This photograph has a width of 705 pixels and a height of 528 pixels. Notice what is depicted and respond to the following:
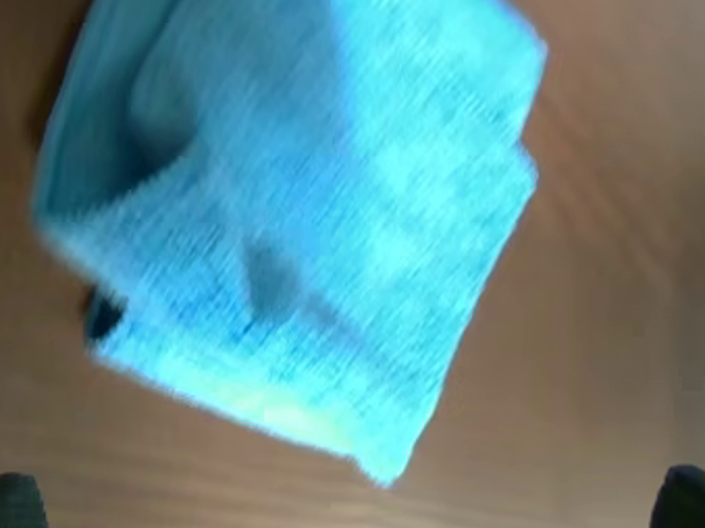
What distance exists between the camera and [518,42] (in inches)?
10.25

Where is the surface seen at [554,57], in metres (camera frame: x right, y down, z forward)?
(0.095, -0.098, 0.321)

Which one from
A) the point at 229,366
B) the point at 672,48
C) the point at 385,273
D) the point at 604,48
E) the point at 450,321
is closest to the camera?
the point at 229,366

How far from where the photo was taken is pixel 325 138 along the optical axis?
0.203 metres

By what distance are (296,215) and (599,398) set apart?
0.296m

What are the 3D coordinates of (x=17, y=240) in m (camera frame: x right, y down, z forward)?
(-0.082, -0.006, 0.164)

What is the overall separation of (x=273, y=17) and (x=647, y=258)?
0.333m

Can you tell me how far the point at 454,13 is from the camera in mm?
238

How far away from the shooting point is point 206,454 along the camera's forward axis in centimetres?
21.5

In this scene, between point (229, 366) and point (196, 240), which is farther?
point (229, 366)

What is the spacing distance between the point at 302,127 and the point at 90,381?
9.3cm

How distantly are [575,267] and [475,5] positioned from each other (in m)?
0.173

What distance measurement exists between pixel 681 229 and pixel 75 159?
16.68 inches

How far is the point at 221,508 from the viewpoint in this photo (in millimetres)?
223

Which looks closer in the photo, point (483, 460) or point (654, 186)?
point (483, 460)

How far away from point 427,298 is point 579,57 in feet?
0.559

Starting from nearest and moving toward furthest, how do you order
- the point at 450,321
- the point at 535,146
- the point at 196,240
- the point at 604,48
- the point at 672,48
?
the point at 196,240 < the point at 450,321 < the point at 535,146 < the point at 604,48 < the point at 672,48

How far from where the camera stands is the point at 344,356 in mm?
209

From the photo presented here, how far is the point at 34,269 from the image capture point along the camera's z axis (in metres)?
0.168

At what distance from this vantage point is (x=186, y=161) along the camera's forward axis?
16.1 cm

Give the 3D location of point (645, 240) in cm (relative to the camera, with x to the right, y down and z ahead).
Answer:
(18.4, -1.5, 42.9)

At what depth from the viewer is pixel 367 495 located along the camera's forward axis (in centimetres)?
27.5
